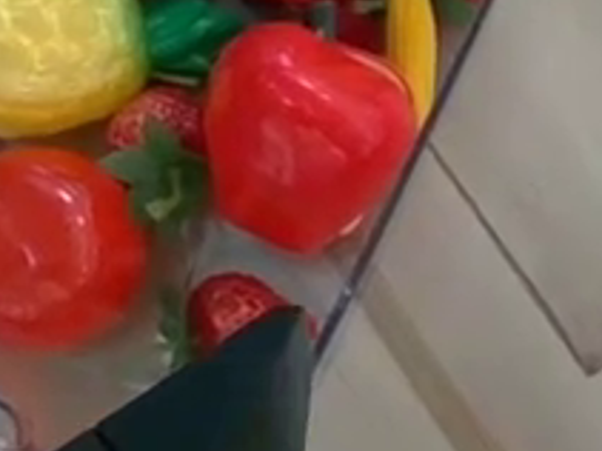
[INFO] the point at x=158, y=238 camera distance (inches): 10.8
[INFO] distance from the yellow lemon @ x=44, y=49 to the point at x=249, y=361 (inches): 7.3
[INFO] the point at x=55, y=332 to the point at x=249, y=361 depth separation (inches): 6.2
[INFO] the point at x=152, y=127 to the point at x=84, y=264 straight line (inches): 1.6
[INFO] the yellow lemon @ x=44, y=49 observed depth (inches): 10.0
